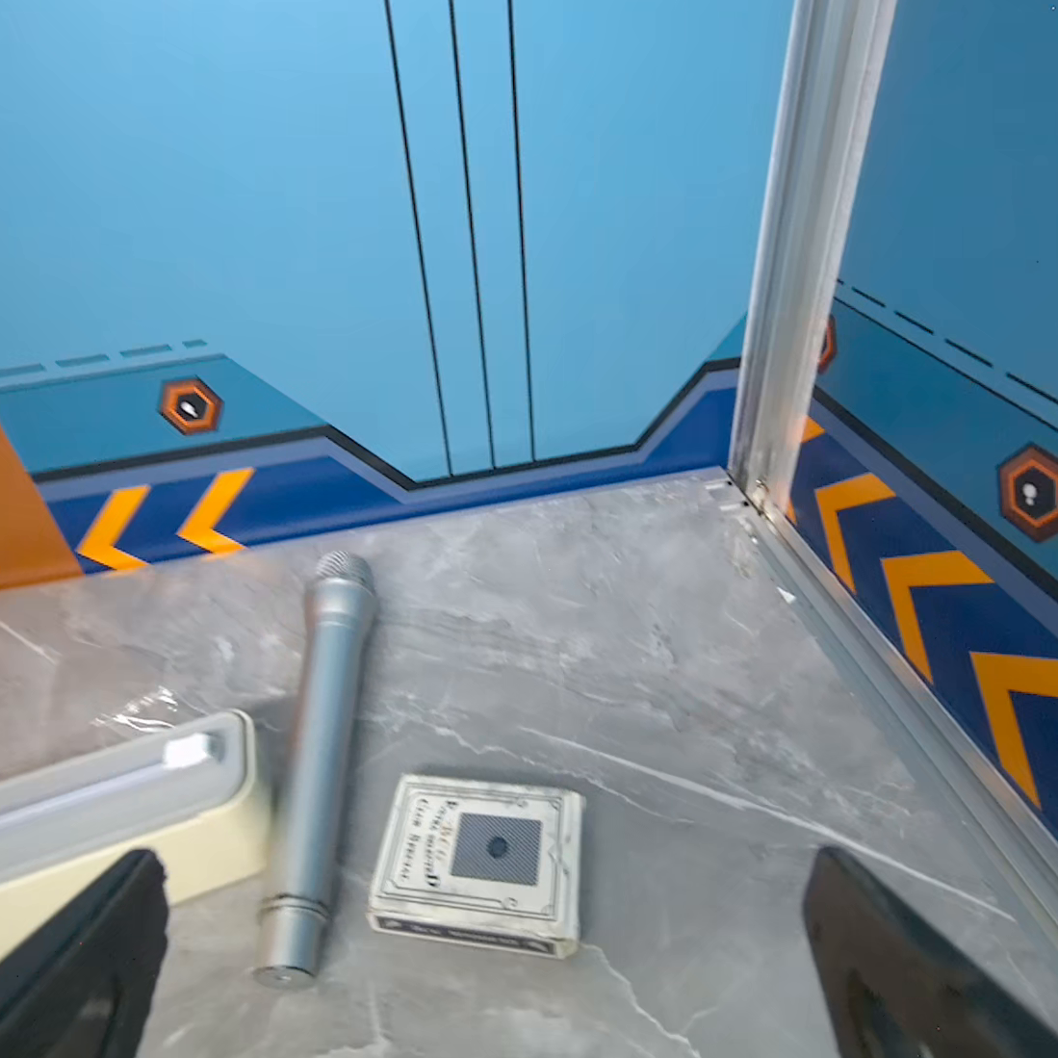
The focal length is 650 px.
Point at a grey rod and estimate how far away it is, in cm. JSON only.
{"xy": [299, 882], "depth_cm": 29.5}
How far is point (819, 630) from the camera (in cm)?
42.2
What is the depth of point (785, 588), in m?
0.454
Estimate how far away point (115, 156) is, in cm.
40.2
